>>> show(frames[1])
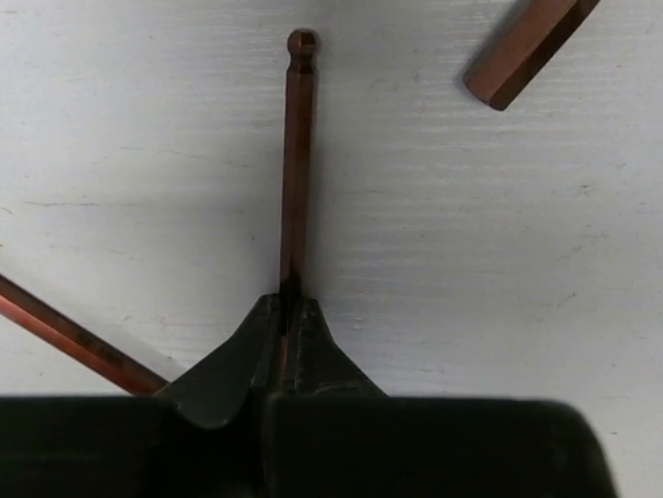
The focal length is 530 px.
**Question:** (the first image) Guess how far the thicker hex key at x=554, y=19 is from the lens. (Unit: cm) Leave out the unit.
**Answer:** 9.5

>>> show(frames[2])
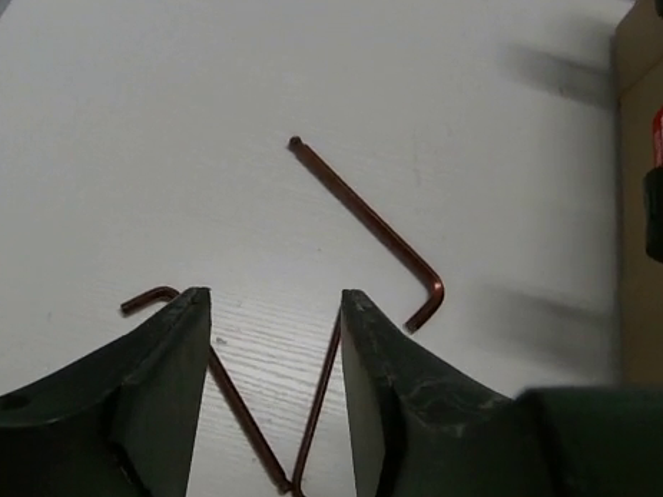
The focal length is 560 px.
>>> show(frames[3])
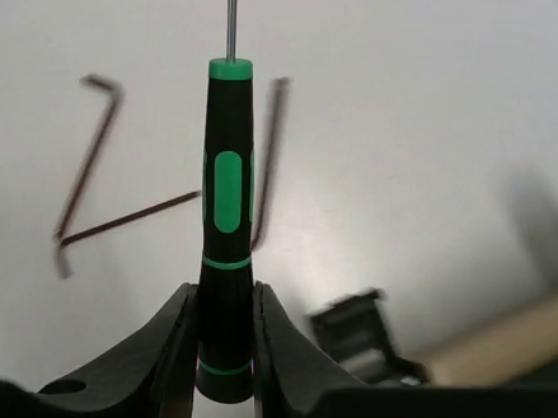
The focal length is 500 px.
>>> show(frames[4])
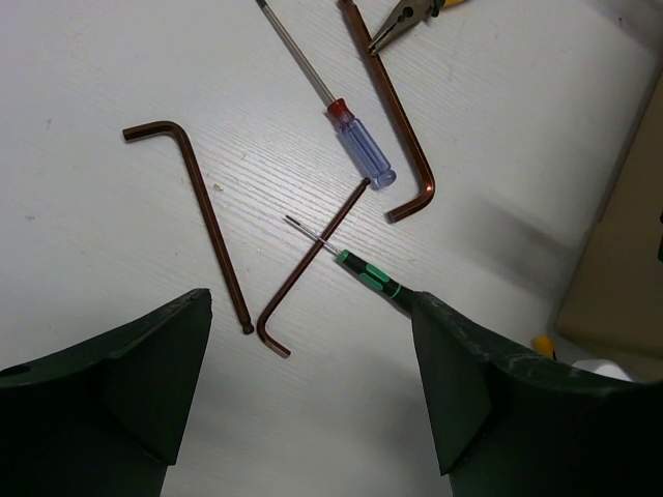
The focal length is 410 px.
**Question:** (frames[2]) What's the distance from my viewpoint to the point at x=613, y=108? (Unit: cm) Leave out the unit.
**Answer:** 56.3

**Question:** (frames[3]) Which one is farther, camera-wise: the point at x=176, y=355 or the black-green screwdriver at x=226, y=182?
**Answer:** black-green screwdriver at x=226, y=182

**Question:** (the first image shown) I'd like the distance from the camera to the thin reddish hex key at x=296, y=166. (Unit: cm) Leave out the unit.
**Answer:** 12.3

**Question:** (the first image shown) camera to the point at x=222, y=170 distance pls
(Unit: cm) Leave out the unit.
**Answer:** 12.6

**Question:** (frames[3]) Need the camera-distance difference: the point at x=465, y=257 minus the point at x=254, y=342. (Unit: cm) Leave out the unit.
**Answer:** 38.2

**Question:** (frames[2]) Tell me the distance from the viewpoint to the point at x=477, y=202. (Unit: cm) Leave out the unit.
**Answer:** 47.9

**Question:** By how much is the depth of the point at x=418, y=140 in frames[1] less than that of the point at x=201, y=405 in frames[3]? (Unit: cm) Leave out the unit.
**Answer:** 31.6

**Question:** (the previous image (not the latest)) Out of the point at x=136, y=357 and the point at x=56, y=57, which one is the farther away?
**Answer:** point at x=56, y=57

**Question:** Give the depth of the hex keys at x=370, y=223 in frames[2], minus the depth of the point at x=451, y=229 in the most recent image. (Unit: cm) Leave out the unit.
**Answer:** 11.2

